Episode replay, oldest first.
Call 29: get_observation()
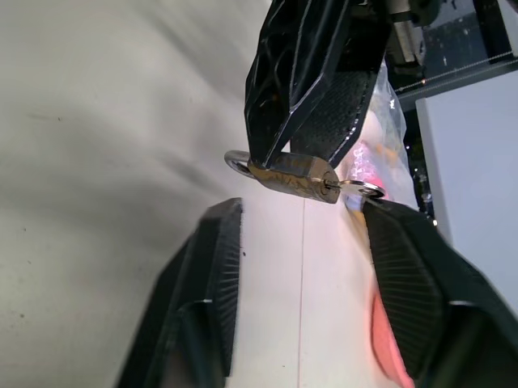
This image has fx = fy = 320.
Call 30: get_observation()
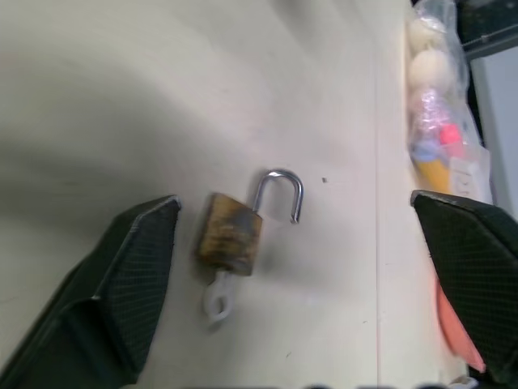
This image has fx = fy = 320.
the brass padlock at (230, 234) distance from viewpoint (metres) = 0.106
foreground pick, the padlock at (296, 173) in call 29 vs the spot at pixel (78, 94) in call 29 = padlock at (296, 173) in call 29
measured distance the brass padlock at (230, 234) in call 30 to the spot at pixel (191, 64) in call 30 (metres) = 0.066
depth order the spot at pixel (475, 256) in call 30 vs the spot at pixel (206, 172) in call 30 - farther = spot at pixel (206, 172) in call 30
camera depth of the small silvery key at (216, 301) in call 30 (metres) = 0.105
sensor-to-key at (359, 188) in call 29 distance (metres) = 0.095
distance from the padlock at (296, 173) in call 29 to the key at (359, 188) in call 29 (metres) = 0.019
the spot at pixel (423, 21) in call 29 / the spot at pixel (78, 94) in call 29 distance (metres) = 0.141
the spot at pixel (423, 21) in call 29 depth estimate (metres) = 0.111
